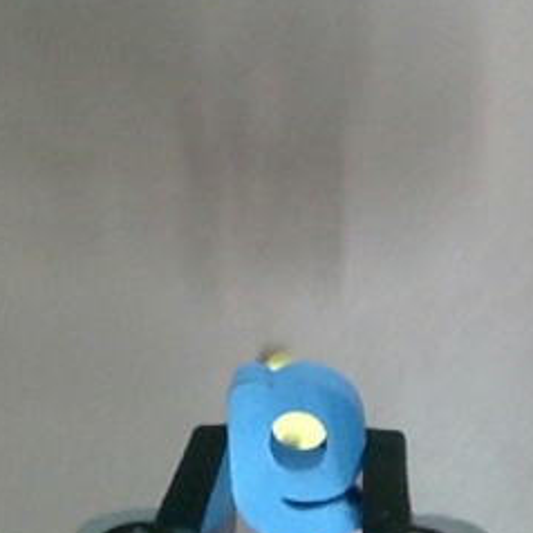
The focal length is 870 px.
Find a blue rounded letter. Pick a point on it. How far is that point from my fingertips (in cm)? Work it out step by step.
Where the fingertips would meet: at (297, 507), depth ≈ 16.4 cm
Blue rounded letter: at (298, 480), depth ≈ 14.9 cm
Ahead = object depth - fingertip depth = 14.9 - 16.4 = -1.5 cm
Right of the fingertips ≈ 0.1 cm
Down from the fingertips ≈ -1.0 cm
Straight-line distance = sqrt(ahead^2 + right^2 + down^2) = sqrt((-1.5)^2 + 0.1^2 + (-1.0)^2) = 1.8 cm
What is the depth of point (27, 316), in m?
0.23
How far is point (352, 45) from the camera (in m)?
0.22
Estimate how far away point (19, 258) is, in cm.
22.3
